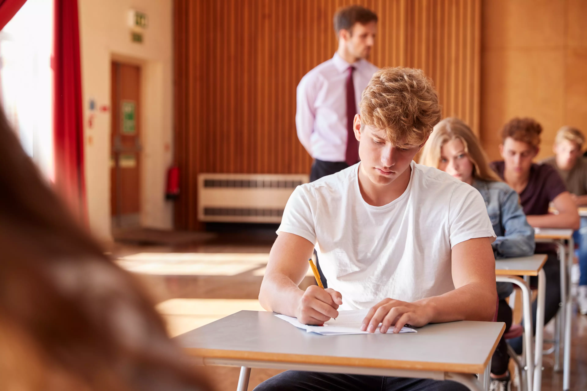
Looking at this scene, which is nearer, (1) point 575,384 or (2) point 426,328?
(2) point 426,328

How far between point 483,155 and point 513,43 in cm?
586

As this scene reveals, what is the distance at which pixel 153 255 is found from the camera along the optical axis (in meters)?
6.54

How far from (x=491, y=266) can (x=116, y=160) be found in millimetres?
6837

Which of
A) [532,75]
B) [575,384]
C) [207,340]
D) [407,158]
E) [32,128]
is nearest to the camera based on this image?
[207,340]

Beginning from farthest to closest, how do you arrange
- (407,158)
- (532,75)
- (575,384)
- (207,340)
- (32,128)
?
(532,75) > (32,128) > (575,384) > (407,158) > (207,340)

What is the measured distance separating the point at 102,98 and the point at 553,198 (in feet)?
17.5

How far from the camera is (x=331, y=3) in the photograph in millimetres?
8367

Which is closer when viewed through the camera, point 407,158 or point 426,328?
point 426,328

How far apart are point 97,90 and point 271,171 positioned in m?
2.64

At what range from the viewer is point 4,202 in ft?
0.73

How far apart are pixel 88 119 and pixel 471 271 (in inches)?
241

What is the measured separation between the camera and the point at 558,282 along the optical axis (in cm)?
337

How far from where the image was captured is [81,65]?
639 cm

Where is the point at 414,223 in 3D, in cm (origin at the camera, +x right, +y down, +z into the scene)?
(33, 8, 170)

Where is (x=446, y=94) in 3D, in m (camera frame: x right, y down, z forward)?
(2.01, -1.32, 8.21)

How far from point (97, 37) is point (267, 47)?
7.92 feet

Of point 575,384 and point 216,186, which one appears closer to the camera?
point 575,384

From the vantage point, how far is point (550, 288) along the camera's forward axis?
3.37m

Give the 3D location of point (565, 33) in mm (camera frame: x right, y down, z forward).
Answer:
(3403, -2030, 7832)

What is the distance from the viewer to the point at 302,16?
27.8 ft

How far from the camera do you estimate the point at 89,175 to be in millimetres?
6992

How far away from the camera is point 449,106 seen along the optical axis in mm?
8195
